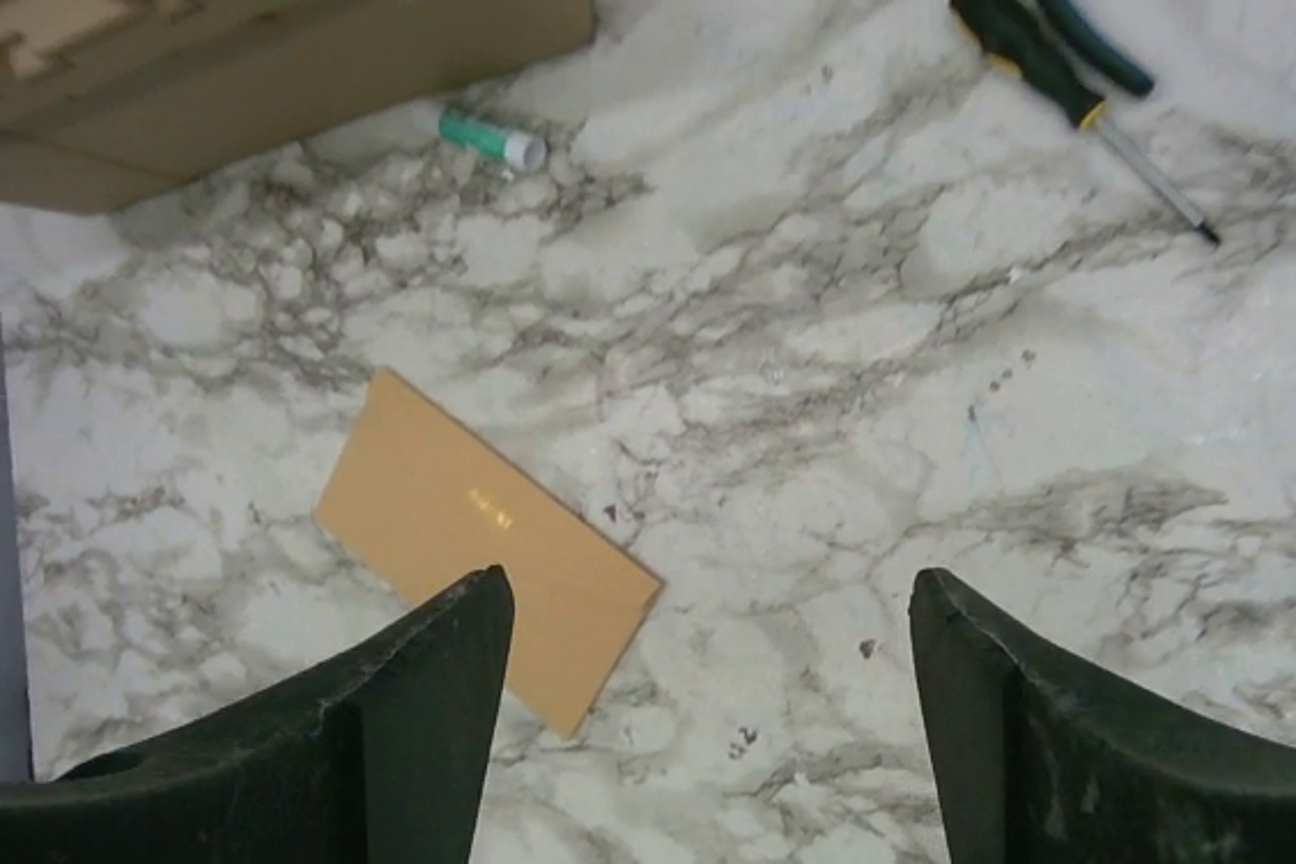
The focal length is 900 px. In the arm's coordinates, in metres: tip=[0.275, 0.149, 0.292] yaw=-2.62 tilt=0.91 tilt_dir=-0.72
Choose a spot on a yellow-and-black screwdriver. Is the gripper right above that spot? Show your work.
Yellow-and-black screwdriver: at (1003, 26)
Where the gripper would land: (970, 499)
Offset right in the picture ≈ 0.019 m
Offset up in the picture ≈ 0.204 m
Picture right, in the arm's axes = (cos(yaw), sin(yaw)) = (cos(-2.62), sin(-2.62)) = (-0.867, -0.498)
Picture up, in the arm's axes = (-sin(yaw), cos(yaw)) = (0.498, -0.867)
Move = offset right × picture right + offset up × picture up = 0.019 × (-0.867, -0.498) + 0.204 × (0.498, -0.867) = (0.085, -0.186) m
New position = tip + move = (0.275, 0.149) + (0.085, -0.186) = (0.360, -0.037) m
Length of the move = √(0.085² + (-0.186)²) = 0.205 m
Lined up (within 0.02 m)? 0.205 ≥ 0.02, so no
